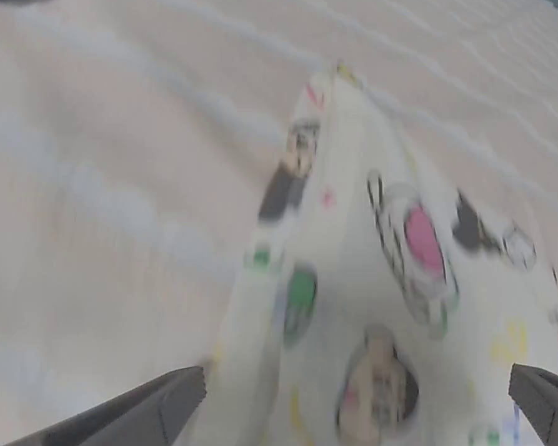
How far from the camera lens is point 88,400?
0.347ft

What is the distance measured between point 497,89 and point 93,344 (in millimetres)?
362

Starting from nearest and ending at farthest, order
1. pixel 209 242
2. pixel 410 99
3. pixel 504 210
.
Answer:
pixel 209 242, pixel 504 210, pixel 410 99

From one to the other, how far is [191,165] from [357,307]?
0.099 meters

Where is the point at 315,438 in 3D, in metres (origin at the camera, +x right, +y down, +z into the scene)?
(0.010, 0.081, 0.109)

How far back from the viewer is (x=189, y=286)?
13.1 centimetres

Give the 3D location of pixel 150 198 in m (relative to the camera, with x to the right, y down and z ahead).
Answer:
(-0.057, -0.011, 0.144)

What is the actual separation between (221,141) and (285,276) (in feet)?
0.247

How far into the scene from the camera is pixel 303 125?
17.6cm

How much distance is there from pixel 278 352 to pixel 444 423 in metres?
0.081

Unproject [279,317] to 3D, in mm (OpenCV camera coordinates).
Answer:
(-1, 39, 132)

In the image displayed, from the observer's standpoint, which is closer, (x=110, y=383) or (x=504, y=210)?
(x=110, y=383)

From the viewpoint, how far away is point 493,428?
118 mm

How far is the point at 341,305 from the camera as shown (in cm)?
13.1

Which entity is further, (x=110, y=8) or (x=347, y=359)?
(x=110, y=8)

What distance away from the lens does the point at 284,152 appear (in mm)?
168

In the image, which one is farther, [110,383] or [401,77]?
[401,77]

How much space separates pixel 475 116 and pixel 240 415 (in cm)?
26.2

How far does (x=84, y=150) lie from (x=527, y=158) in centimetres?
31.1

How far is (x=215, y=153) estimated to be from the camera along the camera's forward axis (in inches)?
6.25

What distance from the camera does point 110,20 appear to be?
18.8 centimetres

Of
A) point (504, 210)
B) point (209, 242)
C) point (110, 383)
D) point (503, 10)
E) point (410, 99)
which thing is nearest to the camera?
point (110, 383)

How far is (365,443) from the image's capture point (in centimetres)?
10.9
